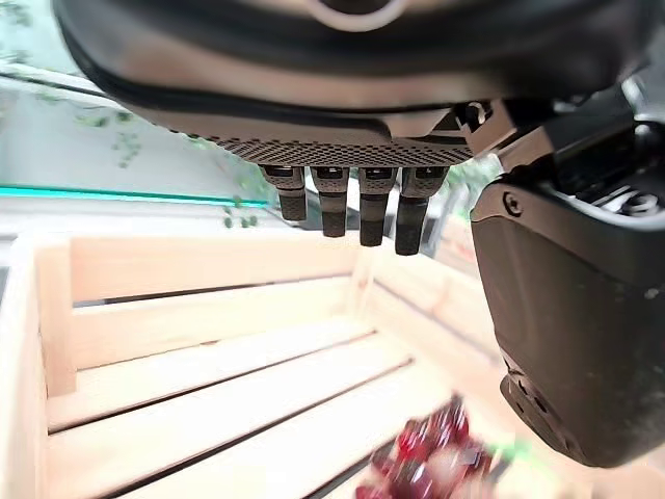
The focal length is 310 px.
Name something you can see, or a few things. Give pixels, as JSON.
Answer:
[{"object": "grapes", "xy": [436, 462]}]

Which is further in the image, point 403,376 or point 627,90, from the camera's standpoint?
point 403,376

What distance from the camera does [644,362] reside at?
2.66 inches

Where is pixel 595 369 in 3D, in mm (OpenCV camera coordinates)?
(57, 26, 74)

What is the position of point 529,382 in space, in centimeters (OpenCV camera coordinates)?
(5.4, 3.7, 9.6)

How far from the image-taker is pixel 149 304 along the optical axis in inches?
11.86

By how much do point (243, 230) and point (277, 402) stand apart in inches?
7.08

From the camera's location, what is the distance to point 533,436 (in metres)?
0.296

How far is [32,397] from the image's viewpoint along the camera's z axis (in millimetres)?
170

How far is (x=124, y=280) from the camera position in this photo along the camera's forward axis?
283 millimetres

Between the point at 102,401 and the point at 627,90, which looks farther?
the point at 102,401

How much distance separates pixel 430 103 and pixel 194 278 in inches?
12.73

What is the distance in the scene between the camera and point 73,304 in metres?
0.265

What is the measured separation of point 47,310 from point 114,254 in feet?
0.203

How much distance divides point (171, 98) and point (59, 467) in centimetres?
28.1

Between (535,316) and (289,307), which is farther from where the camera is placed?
(289,307)

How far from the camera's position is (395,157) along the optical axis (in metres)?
0.076

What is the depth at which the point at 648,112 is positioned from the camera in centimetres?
6.2
